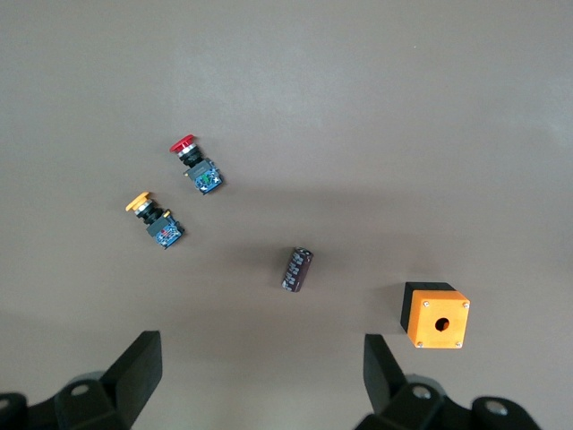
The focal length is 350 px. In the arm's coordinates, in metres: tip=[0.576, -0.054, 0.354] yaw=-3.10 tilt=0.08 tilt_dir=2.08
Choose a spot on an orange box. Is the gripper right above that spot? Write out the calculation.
Orange box: at (434, 315)
Spot straight below the gripper: (269, 211)
Error right in the picture ≈ 0.233 m
Error up in the picture ≈ -0.149 m
Picture right, in the arm's axes = (cos(yaw), sin(yaw)) = (cos(-3.10), sin(-3.10)) = (-0.999, -0.042)
Picture up, in the arm's axes = (-sin(yaw), cos(yaw)) = (0.042, -0.999)
Move = error right × picture right + error up × picture up = 0.233 × (-0.999, -0.042) + (-0.149) × (0.042, -0.999) = (-0.239, 0.139) m
Goal = tip + move = (0.576, -0.054) + (-0.239, 0.139) = (0.337, 0.085) m
Length of the move = √((-0.239)² + 0.139²) = 0.276 m
Lined up (within 0.02 m)? 0.276 ≥ 0.02, so no
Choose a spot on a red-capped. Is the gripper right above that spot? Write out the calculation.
Red-capped: at (196, 163)
Spot straight below the gripper: (269, 211)
Error right in the picture ≈ -0.099 m
Error up in the picture ≈ 0.073 m
Picture right, in the arm's axes = (cos(yaw), sin(yaw)) = (cos(-3.10), sin(-3.10)) = (-0.999, -0.042)
Picture up, in the arm's axes = (-sin(yaw), cos(yaw)) = (0.042, -0.999)
Move = error right × picture right + error up × picture up = -0.099 × (-0.999, -0.042) + 0.073 × (0.042, -0.999) = (0.102, -0.069) m
Goal = tip + move = (0.576, -0.054) + (0.102, -0.069) = (0.678, -0.123) m
Length of the move = √(0.102² + (-0.069)²) = 0.123 m
Lined up (within 0.02 m)? 0.123 ≥ 0.02, so no
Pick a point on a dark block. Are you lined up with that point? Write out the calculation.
Dark block: at (296, 269)
Spot straight below the gripper: (269, 211)
Error right in the picture ≈ 0.037 m
Error up in the picture ≈ -0.084 m
Picture right, in the arm's axes = (cos(yaw), sin(yaw)) = (cos(-3.10), sin(-3.10)) = (-0.999, -0.042)
Picture up, in the arm's axes = (-sin(yaw), cos(yaw)) = (0.042, -0.999)
Move = error right × picture right + error up × picture up = 0.037 × (-0.999, -0.042) + (-0.084) × (0.042, -0.999) = (-0.040, 0.082) m
Goal = tip + move = (0.576, -0.054) + (-0.040, 0.082) = (0.536, 0.028) m
Length of the move = √((-0.040)² + 0.082²) = 0.091 m
Lined up (within 0.02 m)? 0.091 ≥ 0.02, so no
